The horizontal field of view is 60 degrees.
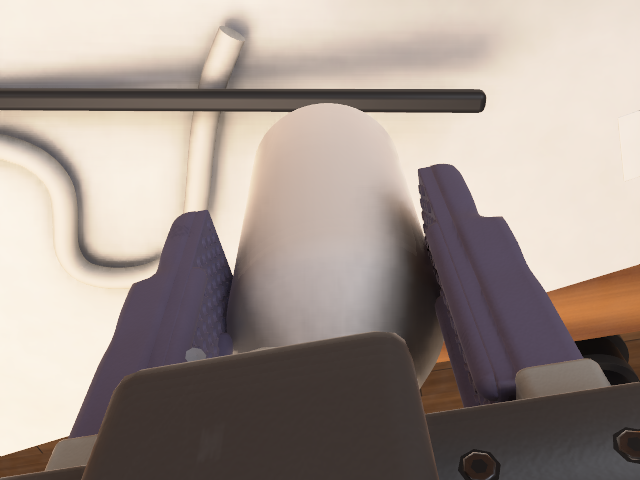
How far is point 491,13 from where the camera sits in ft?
1.04

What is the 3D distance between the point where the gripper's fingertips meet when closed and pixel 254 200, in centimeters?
2.8

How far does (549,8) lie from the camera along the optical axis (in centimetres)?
31.5

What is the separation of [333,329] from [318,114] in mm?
102

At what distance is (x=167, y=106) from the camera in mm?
317

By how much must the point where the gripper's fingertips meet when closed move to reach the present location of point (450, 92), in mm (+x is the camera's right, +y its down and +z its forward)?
(71, -78, 144)

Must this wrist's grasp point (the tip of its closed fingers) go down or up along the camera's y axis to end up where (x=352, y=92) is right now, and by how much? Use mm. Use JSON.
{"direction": "up", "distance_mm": 79}

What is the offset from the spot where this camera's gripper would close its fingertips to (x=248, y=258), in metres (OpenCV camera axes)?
(-0.019, 0.008, -0.013)

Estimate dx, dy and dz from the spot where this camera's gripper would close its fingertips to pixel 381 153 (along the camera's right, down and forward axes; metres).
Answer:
(0.021, -0.026, 0.028)

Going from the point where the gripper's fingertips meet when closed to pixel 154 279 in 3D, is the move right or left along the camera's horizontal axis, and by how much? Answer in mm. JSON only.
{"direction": "left", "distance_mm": 39}

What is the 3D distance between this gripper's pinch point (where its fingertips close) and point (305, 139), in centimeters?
4.1

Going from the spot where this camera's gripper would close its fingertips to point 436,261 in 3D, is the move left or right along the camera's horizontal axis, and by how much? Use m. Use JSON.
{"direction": "right", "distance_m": 0.024}

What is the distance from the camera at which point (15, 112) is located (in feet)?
1.13

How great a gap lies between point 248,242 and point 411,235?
0.04 m

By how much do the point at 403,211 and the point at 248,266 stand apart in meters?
0.05

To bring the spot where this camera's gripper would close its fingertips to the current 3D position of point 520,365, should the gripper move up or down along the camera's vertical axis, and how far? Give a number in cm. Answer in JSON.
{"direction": "down", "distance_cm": 2.3}

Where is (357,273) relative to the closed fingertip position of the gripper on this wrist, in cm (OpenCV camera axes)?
(0.8, 1.1, -3.0)

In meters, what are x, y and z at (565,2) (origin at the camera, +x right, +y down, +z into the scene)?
(0.140, -0.135, 0.314)

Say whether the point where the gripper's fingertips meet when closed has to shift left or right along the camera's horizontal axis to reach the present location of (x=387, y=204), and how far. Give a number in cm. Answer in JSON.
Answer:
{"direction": "right", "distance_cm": 1.9}

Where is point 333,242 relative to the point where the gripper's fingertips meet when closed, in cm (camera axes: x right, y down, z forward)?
(0.3, 0.4, -2.5)
